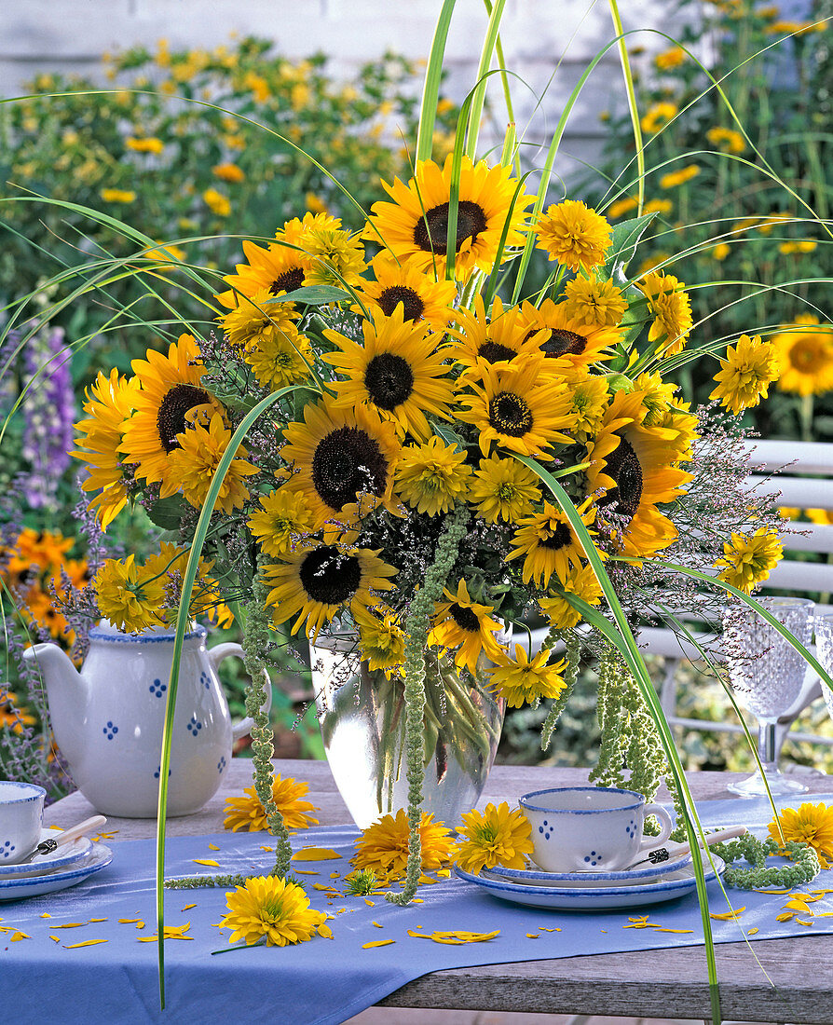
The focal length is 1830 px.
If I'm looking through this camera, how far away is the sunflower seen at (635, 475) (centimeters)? Roughly 132.4 centimeters from the viewpoint.
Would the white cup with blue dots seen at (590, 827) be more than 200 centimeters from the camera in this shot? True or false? False
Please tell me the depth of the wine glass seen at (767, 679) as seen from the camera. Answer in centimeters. Looks like 160.2 centimeters.
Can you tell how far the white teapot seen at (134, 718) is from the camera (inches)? 59.0 inches, roughly.
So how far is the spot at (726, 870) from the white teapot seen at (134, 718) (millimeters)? Looks like 490 millimeters.
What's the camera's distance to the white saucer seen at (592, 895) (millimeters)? That's 1271 millimeters.
